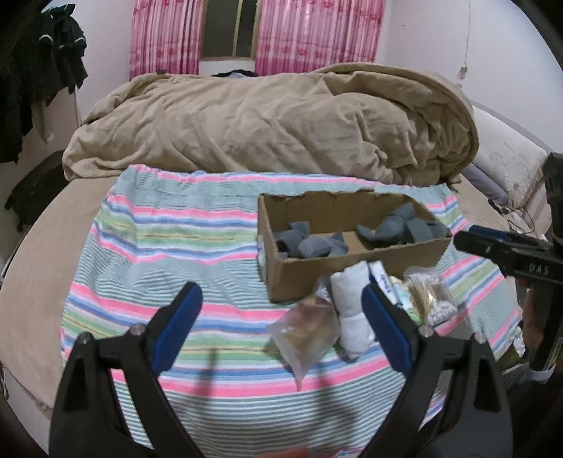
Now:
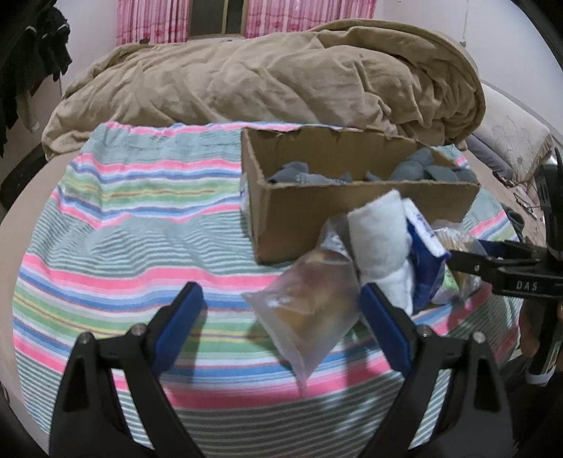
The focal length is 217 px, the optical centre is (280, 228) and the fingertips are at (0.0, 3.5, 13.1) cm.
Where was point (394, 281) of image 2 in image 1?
[360, 319]
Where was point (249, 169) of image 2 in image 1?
[265, 234]
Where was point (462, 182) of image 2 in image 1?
[431, 239]
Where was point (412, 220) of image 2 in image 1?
[377, 279]
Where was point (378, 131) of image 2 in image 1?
[369, 191]
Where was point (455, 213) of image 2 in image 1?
[427, 260]
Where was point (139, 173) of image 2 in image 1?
[170, 218]
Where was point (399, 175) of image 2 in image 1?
[383, 229]
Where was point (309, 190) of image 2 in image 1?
[307, 262]
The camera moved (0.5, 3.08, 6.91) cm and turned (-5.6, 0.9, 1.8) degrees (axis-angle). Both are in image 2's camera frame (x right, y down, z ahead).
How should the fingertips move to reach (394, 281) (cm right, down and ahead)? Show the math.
Match in image 1: (360, 319)
Lens distortion: large, but it mostly cancels out here
Corrected for the turn = (360, 319) rotated by (5.6, -0.9, -1.8) degrees = (356, 292)
Shift in x = 356 - 394 = -38 px
Pixels from centre = 356 - 280 = 76 px
Depth = (focal length * move right - pixels from centre * move ahead) / shift = (217 * 0.5 - 76 * 6.91) / (-38) = (108.5 - 525.16) / (-38) = -416.66 / (-38) = 11.0 cm
Right of the camera ~ 6.6 cm
Down from the camera ~ 3.1 cm
Offset = (right, down, depth) - fingertips = (6.6, 3.1, 11.0) - (0.0, 3.5, 13.1) = (6.6, -0.4, -2.1) cm
Between the fingers? no
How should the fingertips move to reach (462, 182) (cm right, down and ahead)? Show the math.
Match in image 1: (431, 239)
Lens distortion: too large to triangulate
Estimated depth ~ 14.7 cm
Right of the camera ~ 17.3 cm
Down from the camera ~ -4.3 cm
Offset = (right, down, depth) - fingertips = (17.3, -4.3, 14.7) - (0.0, 3.5, 13.1) = (17.3, -7.8, 1.6) cm
Between the fingers? no
